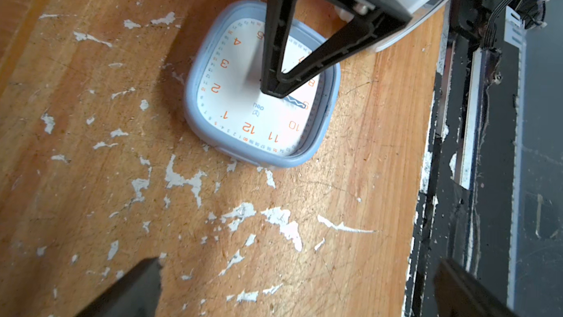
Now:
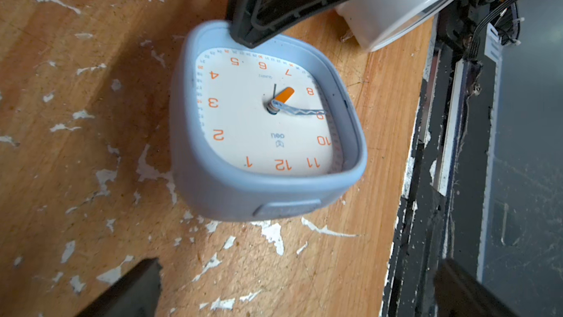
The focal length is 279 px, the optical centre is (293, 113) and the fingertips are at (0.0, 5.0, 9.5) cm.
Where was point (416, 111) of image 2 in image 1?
[431, 106]
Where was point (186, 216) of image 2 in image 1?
[210, 217]
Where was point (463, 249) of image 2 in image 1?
[491, 243]
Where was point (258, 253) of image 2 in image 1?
[278, 250]
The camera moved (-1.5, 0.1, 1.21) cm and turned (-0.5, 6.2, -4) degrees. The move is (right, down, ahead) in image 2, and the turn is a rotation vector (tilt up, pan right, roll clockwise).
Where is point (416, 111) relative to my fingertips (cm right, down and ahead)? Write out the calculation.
Same point in image 1: (431, 106)
Lens distortion: small
Without the rotation = (431, 106) rotated by (0.5, -6.2, 4) degrees = (395, 112)
Disparity in x = 395 - 416 = -21 px
Pixels from centre = 395 - 293 = 102 px
Depth = (focal length × move right - pixels from centre × move ahead) / disparity = (279 × (-1.5) - 102 × 1.21) / (-21) = (-418.5 - 123.42) / (-21) = -541.92 / (-21) = 25.8 cm
Right of the camera = (x - centre x) × depth / focal length = (416 - 293) × 25.8 / 279 = 11.4 cm
Down from the camera = (y - centre y) × depth / focal length = (111 - 113) × 25.8 / 279 = -0.2 cm
Offset = (right, down, depth) - fingertips = (11.4, -0.2, 25.8) - (0.0, 5.0, 9.5) = (11.4, -5.2, 16.3) cm
Would the fingertips close on that exact spot? no
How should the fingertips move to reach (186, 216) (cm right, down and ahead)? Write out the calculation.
Same point in image 1: (210, 217)
Lens distortion: small
Without the rotation = (210, 217) rotated by (0.5, -6.2, 4) degrees = (169, 211)
Disparity in x = 169 - 186 = -17 px
Pixels from centre = 169 - 293 = -124 px
Depth = (focal length × move right - pixels from centre × move ahead) / disparity = (279 × (-1.5) - (-124) × 1.21) / (-17) = (-418.5 - (-150.04)) / (-17) = -268.46 / (-17) = 15.8 cm
Right of the camera ≈ -6.1 cm
Down from the camera ≈ 5.5 cm
Offset = (right, down, depth) - fingertips = (-6.1, 5.5, 15.8) - (0.0, 5.0, 9.5) = (-6.1, 0.5, 6.3) cm
Would the fingertips close on that exact spot? no
